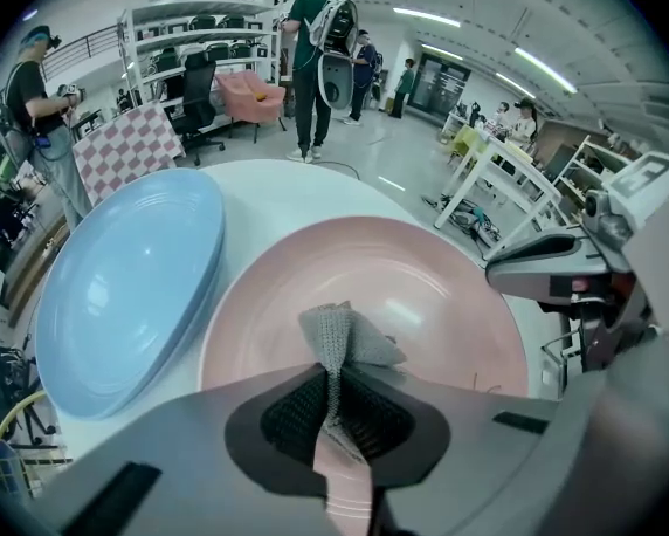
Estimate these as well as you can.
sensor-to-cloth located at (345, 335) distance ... 94 millimeters
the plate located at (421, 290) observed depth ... 166 millimeters
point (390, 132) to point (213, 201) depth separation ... 2481 millimeters
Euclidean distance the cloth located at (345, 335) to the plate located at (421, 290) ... 109 millimeters
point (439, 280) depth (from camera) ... 166 millimeters
